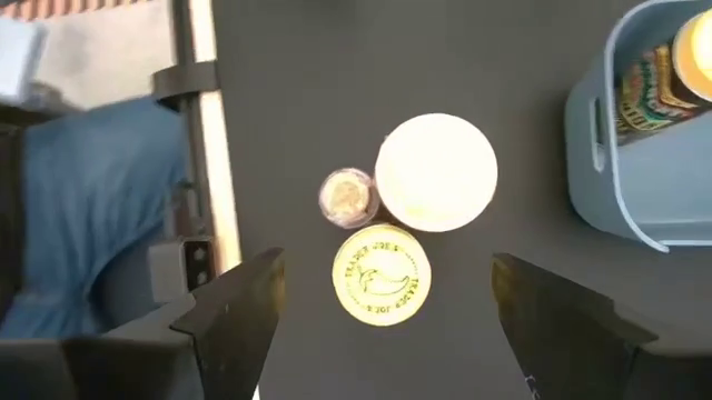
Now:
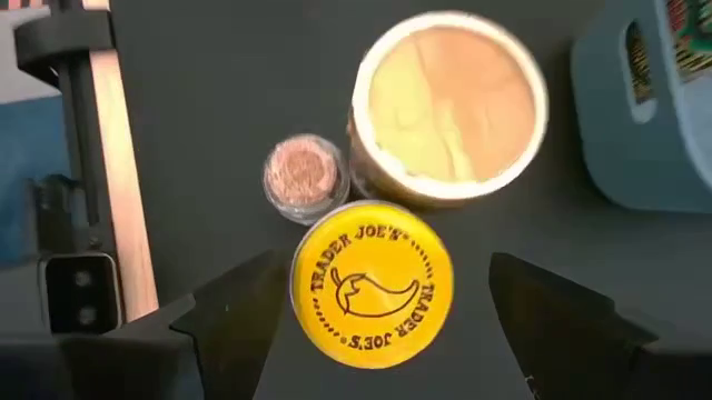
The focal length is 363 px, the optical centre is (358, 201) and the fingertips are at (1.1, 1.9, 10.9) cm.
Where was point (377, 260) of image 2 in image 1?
[385, 262]
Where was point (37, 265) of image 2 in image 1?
[178, 245]
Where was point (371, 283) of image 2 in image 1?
[379, 276]
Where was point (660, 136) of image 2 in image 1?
[605, 183]
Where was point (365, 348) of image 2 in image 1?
[374, 312]
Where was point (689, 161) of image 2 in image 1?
[618, 205]
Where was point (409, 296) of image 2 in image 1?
[403, 284]
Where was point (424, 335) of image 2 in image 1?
[411, 308]
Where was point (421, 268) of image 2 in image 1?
[411, 268]
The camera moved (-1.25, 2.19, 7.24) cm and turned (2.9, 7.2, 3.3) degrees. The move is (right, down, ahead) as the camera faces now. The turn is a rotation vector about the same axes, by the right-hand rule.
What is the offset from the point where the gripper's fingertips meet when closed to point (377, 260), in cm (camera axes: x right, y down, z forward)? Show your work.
Match in image 1: (385, 262)
Lens distortion: small
Corrected for the turn = (385, 262) rotated by (-2.9, -7.2, -3.3) degrees = (343, 281)
Parallax in x = 343 − 377 = -34 px
Pixels from centre = 343 − 358 = -15 px
Depth = (focal length × move right − pixels from centre × move ahead) ÷ parallax = (363 × (-1.25) − (-15) × 7.24) ÷ (-34) = (-453.75 − (-108.6)) ÷ (-34) = -345.15 ÷ (-34) = 10.2 cm
Right of the camera = (x − centre x) × depth ÷ focal length = (377 − 358) × 10.2 ÷ 363 = 0.5 cm
Down from the camera = (y − centre y) × depth ÷ focal length = (260 − 201) × 10.2 ÷ 363 = 1.7 cm
From the fingertips = (right, down, depth) − fingertips = (0.5, 1.7, 10.2) − (1.1, 1.9, 10.9) = (-0.6, -0.2, -0.7) cm
Would closing now pinch that exact spot? yes
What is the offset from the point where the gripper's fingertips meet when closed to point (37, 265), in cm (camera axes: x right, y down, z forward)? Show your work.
Match in image 1: (178, 245)
Lens distortion: small
Corrected for the turn = (178, 245) rotated by (-2.9, -7.2, -3.3) degrees = (119, 280)
Parallax in x = 119 − 37 = 82 px
Pixels from centre = 119 − 358 = -239 px
Depth = (focal length × move right − pixels from centre × move ahead) ÷ parallax = (363 × (-1.25) − (-239) × 7.24) ÷ 82 = (-453.75 − (-1730.36)) ÷ 82 = 1276.61 ÷ 82 = 15.6 cm
Right of the camera ≈ -14.0 cm
Down from the camera ≈ 2.8 cm
From the fingertips = (right, down, depth) − fingertips = (-14.0, 2.8, 15.6) − (1.1, 1.9, 10.9) = (-15.1, 0.9, 4.7) cm
Would closing now pinch that exact spot? no
